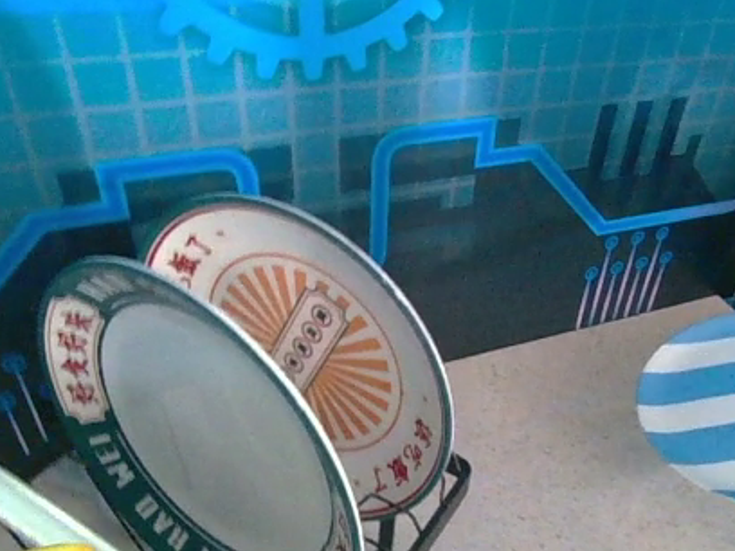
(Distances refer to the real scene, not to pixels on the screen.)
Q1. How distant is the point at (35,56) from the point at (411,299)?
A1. 39.2 cm

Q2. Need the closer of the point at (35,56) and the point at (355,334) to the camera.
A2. the point at (355,334)

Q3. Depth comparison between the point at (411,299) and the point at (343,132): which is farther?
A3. the point at (411,299)

